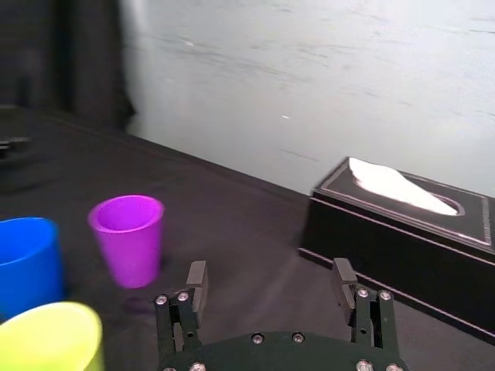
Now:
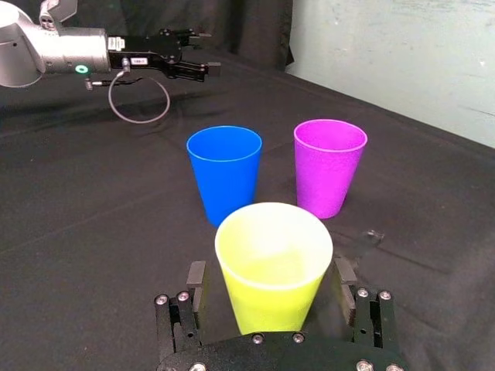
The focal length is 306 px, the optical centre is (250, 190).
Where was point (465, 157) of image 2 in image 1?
[270, 201]
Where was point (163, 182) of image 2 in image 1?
out of view
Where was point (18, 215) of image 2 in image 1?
out of view
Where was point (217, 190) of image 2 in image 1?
[4, 293]
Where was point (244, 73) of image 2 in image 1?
[75, 134]
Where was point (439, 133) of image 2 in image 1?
[252, 181]
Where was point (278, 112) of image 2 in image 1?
[108, 177]
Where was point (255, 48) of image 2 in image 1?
[92, 104]
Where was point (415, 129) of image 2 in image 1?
[234, 179]
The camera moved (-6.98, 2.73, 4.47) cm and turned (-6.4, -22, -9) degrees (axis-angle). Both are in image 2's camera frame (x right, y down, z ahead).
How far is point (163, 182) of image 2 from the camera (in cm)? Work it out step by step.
In image 1: out of view, so can't triangulate
Depth by eye ~ 35.4 cm
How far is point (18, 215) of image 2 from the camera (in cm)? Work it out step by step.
In image 1: out of view, so can't triangulate
Depth by eye ~ 30.7 cm
